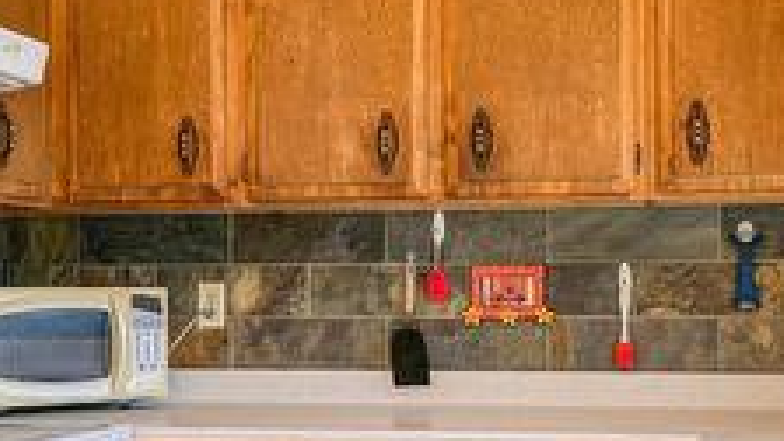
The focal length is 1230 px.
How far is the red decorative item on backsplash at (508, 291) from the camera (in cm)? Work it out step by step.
Edge pixels: (462, 313), (554, 313)
Real size: about 22.3 cm
Size in pixels = 554 - 462 = 92 px
Distance from the camera = focal length * real size / size in pixels = 1230 * 22.3 / 92 = 298.1 cm
